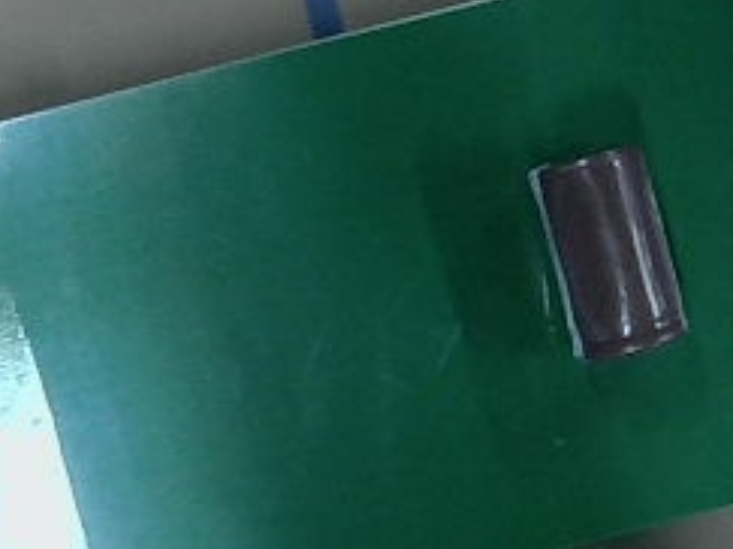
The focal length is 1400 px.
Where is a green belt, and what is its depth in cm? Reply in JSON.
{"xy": [49, 399], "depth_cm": 37.6}
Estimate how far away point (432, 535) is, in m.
0.38
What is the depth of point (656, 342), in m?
0.37
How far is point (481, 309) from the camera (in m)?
0.38
